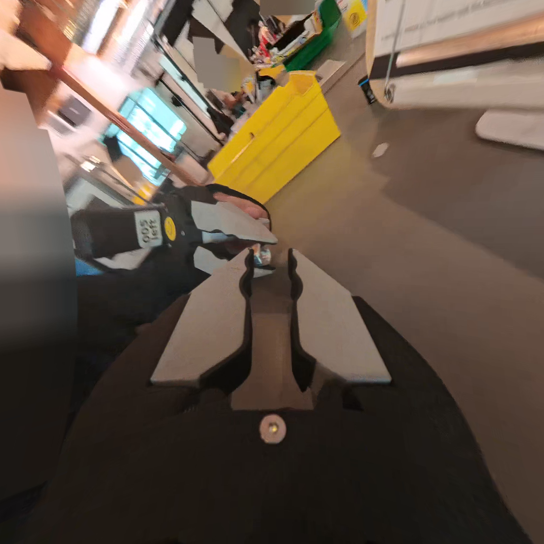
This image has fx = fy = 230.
> Estimate how far from the lens the nut at (263,256) is.
approx. 167 millimeters
> What margin of depth does the yellow bin at (276,153) have over point (350,251)?
approx. 159 millimeters
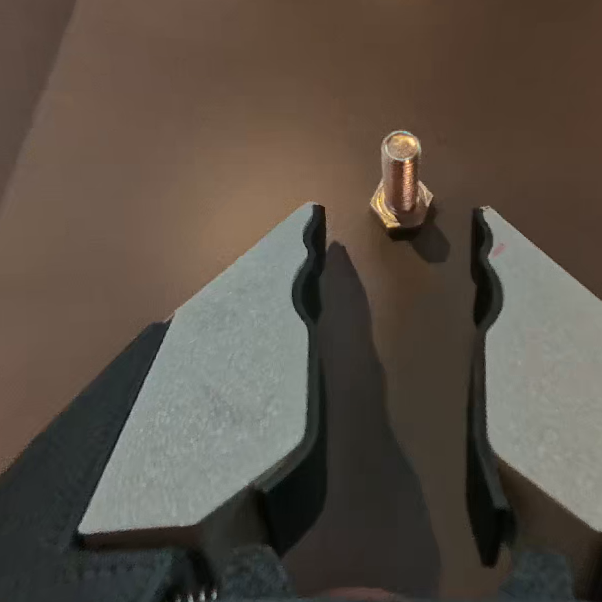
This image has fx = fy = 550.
> Estimate how far from the lens the steel bolt at (400,182) is.
approx. 137 millimeters
> What margin of depth does point (30,241) have over point (483,417)?
approx. 110 millimeters
